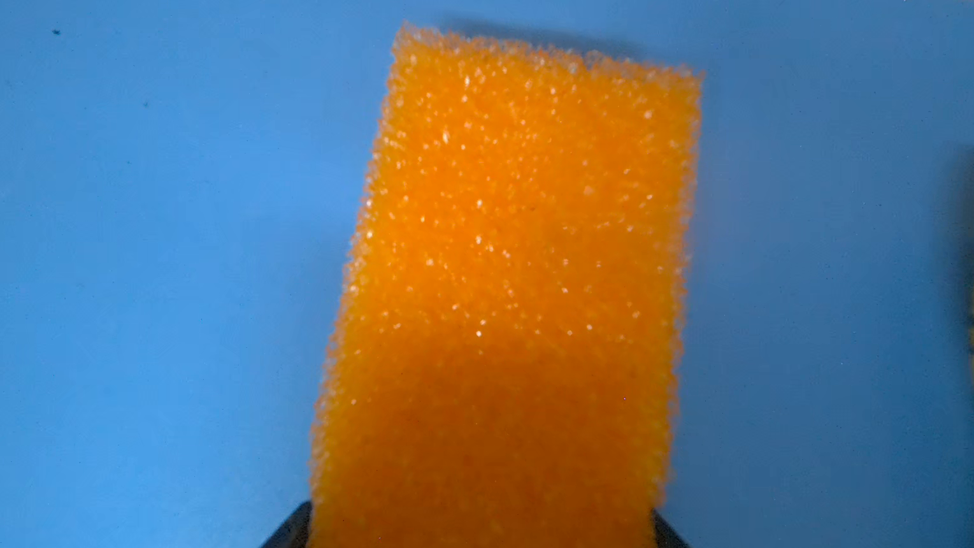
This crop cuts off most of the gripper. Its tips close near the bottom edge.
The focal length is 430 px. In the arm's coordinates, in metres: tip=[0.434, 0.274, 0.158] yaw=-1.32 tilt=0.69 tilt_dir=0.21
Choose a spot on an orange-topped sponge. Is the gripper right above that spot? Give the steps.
Orange-topped sponge: at (498, 401)
Going straight down, the gripper lands at: (484, 521)
Gap right in the image ≈ 0.001 m
Gap up in the image ≈ 0.024 m
Image right, in the arm's axes = (cos(yaw), sin(yaw)) = (cos(-1.32), sin(-1.32)) = (0.248, -0.969)
Image up, in the arm's axes = (-sin(yaw), cos(yaw)) = (0.969, 0.248)
Move = gap right × image right + gap up × image up = 0.001 × (0.248, -0.969) + 0.024 × (0.969, 0.248) = (0.024, 0.005) m
New position = tip + move = (0.434, 0.274) + (0.024, 0.005) = (0.458, 0.279) m
Distance to move = √(0.024² + 0.005²) = 0.025 m
Lined up (within 0.02 m)? 0.025 ≥ 0.02, so no
